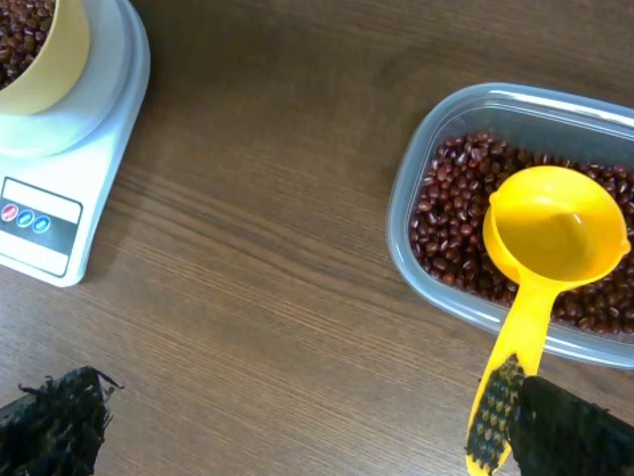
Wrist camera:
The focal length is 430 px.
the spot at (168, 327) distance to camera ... 30 centimetres.
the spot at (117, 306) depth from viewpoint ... 31 centimetres.
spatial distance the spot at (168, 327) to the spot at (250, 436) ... 9 centimetres.
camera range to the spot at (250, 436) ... 29 centimetres.
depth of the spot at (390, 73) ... 30 centimetres.
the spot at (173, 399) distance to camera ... 30 centimetres.
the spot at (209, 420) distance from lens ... 29 centimetres.
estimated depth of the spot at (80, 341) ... 31 centimetres.
